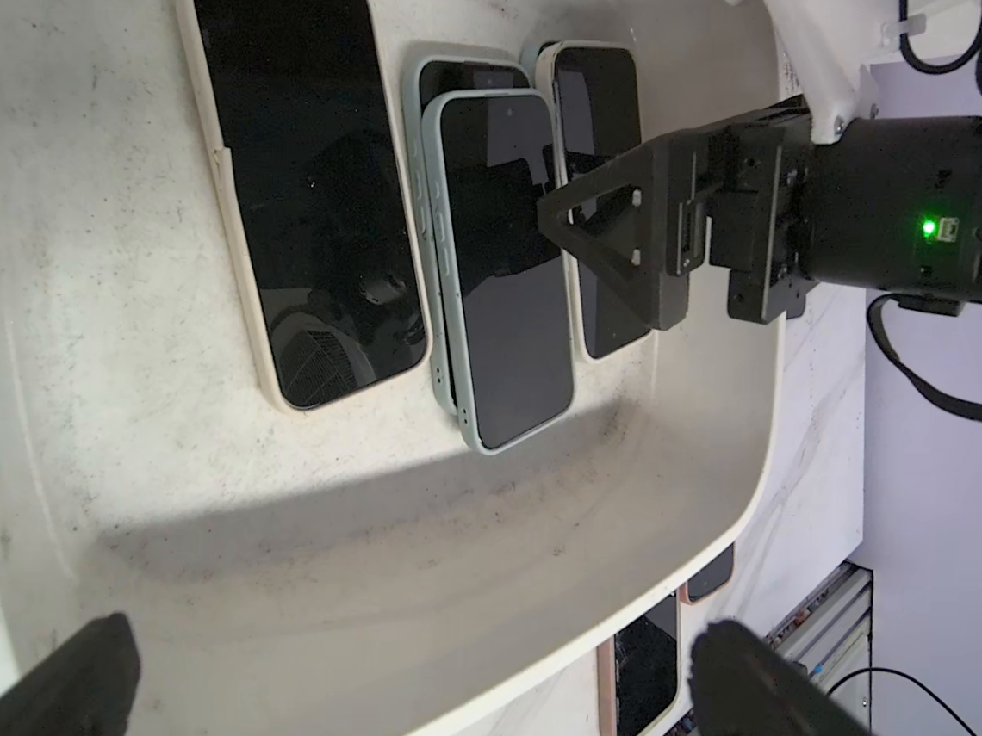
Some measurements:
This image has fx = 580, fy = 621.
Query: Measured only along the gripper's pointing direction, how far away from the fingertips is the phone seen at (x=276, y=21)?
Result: 0.169 metres
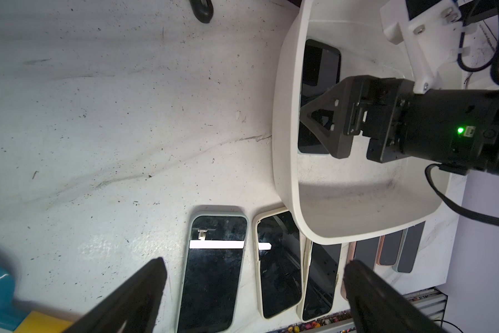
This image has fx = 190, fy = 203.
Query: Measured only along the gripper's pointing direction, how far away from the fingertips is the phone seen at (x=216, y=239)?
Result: 0.104 metres
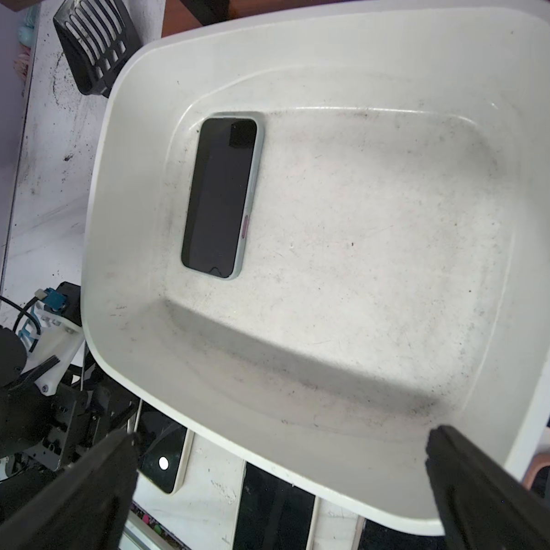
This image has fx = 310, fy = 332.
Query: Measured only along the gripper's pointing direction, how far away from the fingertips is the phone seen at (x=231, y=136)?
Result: 0.276 metres
